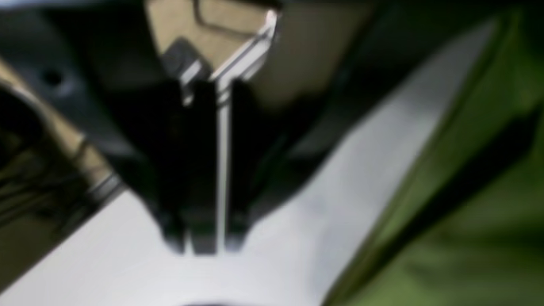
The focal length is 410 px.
Prompt: How far into the scene is point (353, 142), counting from the camera?
a) 8in b) 29in c) 15in
Response: a

Prompt: between point (116, 234) and point (400, 187) which is further from camera
a) point (400, 187) b) point (116, 234)
Response: b

Prompt: Would point (475, 288) be more than 12in from the camera in this shot?
a) Yes b) No
Response: b

Prompt: From the camera, how far is point (454, 151)?
a) 5in b) 2in c) 4in d) 7in
Response: d

Prompt: how far point (471, 288) from point (353, 142)
a) 3in b) 4in
Response: a

